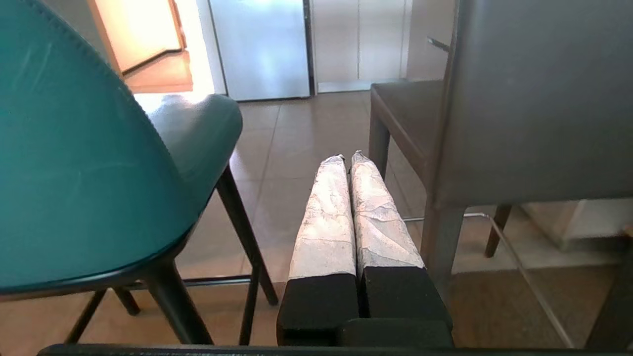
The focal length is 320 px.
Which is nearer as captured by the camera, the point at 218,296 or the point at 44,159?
the point at 44,159

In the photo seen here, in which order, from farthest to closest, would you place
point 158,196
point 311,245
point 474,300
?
1. point 474,300
2. point 158,196
3. point 311,245

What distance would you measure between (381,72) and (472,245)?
1626mm

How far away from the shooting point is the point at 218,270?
1057 millimetres

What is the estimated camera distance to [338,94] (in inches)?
99.10

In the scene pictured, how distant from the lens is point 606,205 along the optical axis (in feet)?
3.37

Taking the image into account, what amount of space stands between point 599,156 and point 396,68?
2134mm

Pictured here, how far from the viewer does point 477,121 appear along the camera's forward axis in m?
0.34

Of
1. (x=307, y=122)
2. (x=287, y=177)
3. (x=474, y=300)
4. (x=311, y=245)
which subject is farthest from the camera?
(x=307, y=122)

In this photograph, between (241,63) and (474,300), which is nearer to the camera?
(474,300)

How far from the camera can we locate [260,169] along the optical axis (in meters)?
1.62

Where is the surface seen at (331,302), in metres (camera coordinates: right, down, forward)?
(0.003, 0.027, 0.071)

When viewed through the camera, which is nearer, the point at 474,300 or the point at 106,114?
the point at 106,114

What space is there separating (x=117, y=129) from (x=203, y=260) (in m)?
0.94

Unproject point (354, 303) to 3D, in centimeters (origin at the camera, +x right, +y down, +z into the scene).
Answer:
(0.8, 2.7, 7.0)

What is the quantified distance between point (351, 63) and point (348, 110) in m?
0.38

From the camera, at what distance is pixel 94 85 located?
22.1 centimetres

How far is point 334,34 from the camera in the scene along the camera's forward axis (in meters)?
2.23

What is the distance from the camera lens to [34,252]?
261 mm

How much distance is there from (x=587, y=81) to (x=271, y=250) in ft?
3.22

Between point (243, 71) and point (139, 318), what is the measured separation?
1.79m

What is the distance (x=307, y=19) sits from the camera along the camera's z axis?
2.10 m

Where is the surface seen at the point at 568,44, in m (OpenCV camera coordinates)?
(0.239, -0.131, 0.303)
